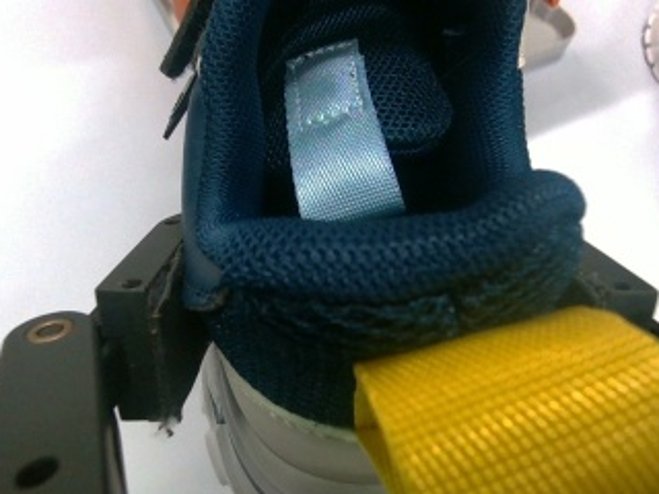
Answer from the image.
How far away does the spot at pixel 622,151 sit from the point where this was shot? Depth: 26.0 centimetres.
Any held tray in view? No
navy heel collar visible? Yes
